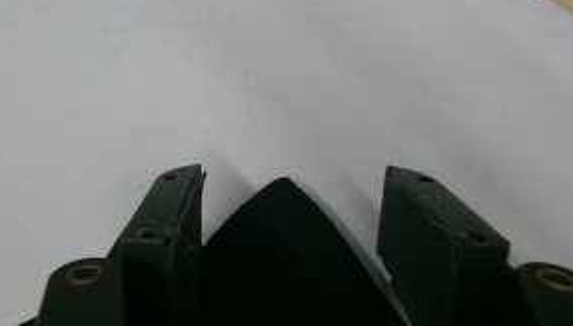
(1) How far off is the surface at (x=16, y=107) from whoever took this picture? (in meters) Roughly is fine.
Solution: 0.13
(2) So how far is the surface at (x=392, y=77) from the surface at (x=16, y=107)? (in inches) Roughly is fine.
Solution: 5
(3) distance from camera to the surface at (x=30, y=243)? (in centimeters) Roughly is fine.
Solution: 11
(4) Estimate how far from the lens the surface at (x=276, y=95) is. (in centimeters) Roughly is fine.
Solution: 13
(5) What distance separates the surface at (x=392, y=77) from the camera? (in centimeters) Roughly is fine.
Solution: 13
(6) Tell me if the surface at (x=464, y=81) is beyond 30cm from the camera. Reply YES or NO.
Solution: NO
